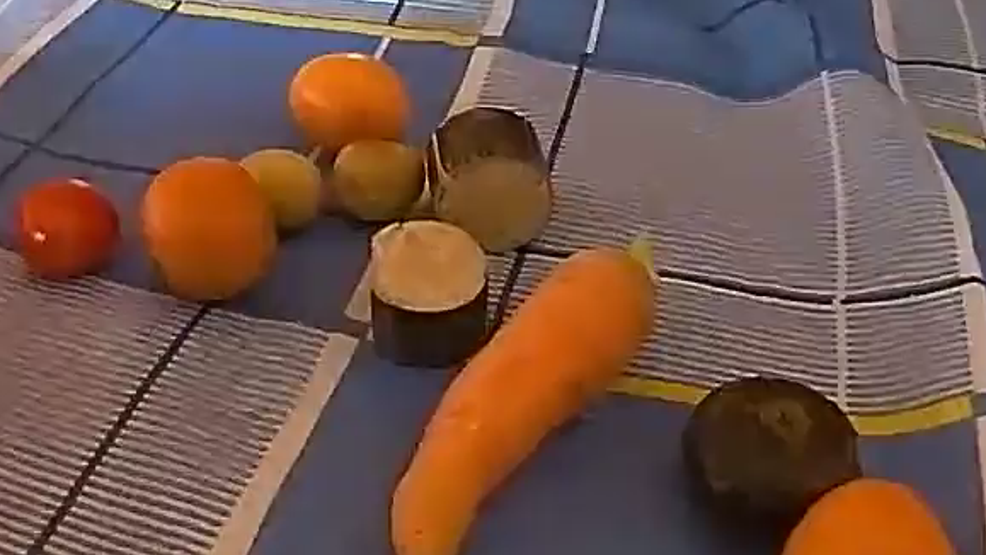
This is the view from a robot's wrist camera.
If the hand sits mid-frame, which side of it, left or right, has more room to spare because of the small red tomato located at <65, 230>?
A: right
B: left
-> A
Of the small red tomato located at <65, 230> or the long orange carrot, which one would someone be wrong to call the one on the right in this photo?
A: the small red tomato
B: the long orange carrot
-> A
If a horizontal line sweeps down the photo from its top edge, which would it touch first, the long orange carrot or the small red tomato located at <65, 230>?
A: the small red tomato
B: the long orange carrot
-> A
